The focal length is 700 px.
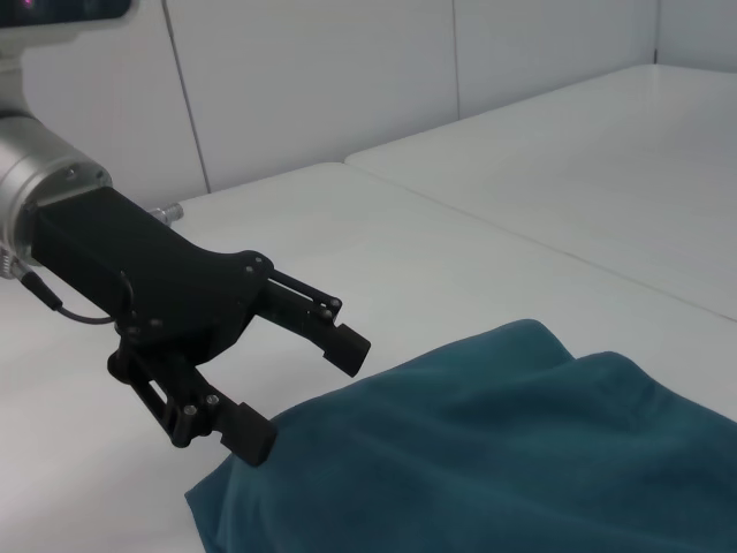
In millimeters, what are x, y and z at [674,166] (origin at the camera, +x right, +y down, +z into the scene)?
(320, -121, 754)

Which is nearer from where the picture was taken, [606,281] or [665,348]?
[665,348]

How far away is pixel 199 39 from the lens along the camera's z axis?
2.747 ft

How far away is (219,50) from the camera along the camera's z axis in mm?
852

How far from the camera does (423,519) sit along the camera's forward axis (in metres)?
0.348

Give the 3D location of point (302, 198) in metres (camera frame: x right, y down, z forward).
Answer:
(-0.086, -0.095, 0.821)

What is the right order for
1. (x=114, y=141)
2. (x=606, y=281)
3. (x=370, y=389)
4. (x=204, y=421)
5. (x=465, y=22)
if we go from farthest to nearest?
(x=465, y=22) > (x=114, y=141) > (x=606, y=281) > (x=370, y=389) > (x=204, y=421)

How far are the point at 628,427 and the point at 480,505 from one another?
3.93 inches

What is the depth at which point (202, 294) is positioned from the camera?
12.27 inches

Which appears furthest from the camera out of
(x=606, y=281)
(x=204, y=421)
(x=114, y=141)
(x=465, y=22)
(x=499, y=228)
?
(x=465, y=22)

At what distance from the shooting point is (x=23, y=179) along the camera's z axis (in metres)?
0.323

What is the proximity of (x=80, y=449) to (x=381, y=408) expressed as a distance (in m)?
0.193

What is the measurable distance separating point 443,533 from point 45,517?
8.83 inches

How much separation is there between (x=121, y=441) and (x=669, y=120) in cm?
76.7

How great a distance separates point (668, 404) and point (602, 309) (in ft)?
0.387

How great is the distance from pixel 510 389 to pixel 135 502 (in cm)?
22.4

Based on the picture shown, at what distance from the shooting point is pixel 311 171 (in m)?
0.917

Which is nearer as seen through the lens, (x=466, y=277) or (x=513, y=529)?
(x=513, y=529)

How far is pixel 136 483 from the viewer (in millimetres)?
409

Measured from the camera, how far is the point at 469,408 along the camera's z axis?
0.415 metres

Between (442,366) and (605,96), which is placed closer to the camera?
(442,366)

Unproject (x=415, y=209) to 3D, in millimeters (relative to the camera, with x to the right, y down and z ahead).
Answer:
(42, -75, 744)

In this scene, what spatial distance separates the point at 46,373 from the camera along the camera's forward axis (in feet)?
1.749
